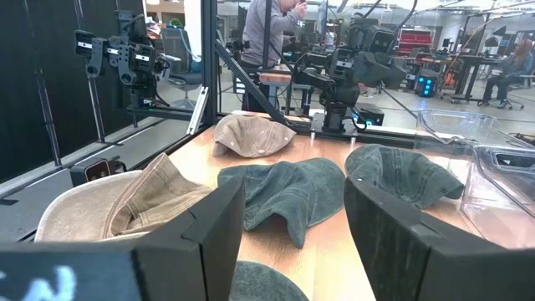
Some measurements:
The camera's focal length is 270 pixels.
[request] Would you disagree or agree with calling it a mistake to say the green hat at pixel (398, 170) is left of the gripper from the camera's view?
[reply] agree
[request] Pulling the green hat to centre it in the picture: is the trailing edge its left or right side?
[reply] right
